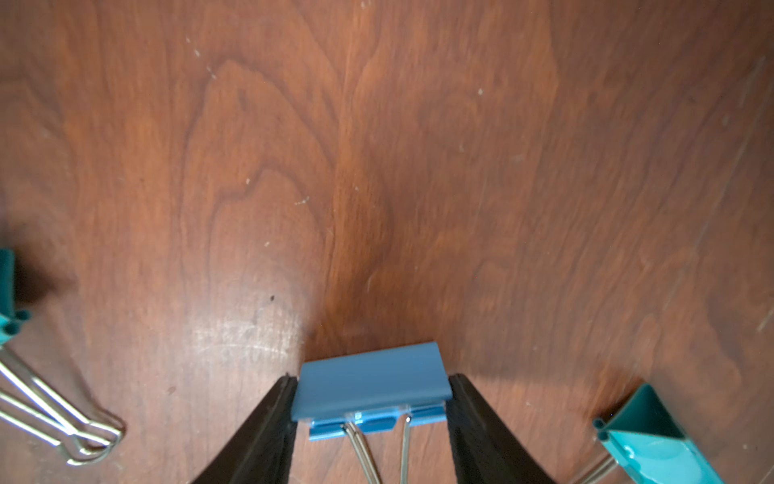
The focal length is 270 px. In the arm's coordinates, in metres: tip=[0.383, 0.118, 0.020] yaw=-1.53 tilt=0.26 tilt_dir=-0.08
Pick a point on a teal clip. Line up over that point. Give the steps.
Teal clip: pixel (651, 447)
Spot straight below the gripper: (377, 393)
Offset right in the picture ≈ 0.096 m
Offset up in the picture ≈ -0.018 m
Picture right, in the arm's axes = (cos(yaw), sin(yaw)) = (cos(-1.53), sin(-1.53)) = (0.041, -0.999)
Picture up, in the arm's axes = (-sin(yaw), cos(yaw)) = (0.999, 0.041)
Move = offset right · picture right + offset up · picture up = 0.096 · (0.041, -0.999) + (-0.018) · (0.999, 0.041) = (-0.014, -0.097) m
New position = tip + move = (0.383, 0.118) + (-0.014, -0.097) = (0.369, 0.021) m
Distance to move = √((-0.014)² + (-0.097)²) = 0.098 m
Lined up to begin with (within 0.02 m)? 0.098 ≥ 0.02, so no
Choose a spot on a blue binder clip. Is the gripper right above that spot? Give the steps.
Blue binder clip: pixel (356, 392)
Spot straight below the gripper: (377, 393)
Offset right in the picture ≈ -0.007 m
Offset up in the picture ≈ 0.007 m
Picture right, in the arm's axes = (cos(yaw), sin(yaw)) = (cos(-1.53), sin(-1.53)) = (0.041, -0.999)
Picture up, in the arm's axes = (-sin(yaw), cos(yaw)) = (0.999, 0.041)
Move = offset right · picture right + offset up · picture up = -0.007 · (0.041, -0.999) + 0.007 · (0.999, 0.041) = (0.007, 0.007) m
New position = tip + move = (0.383, 0.118) + (0.007, 0.007) = (0.390, 0.125) m
Distance to move = √(0.007² + 0.007²) = 0.010 m
Lined up (within 0.02 m)? 0.010 < 0.02, so yes
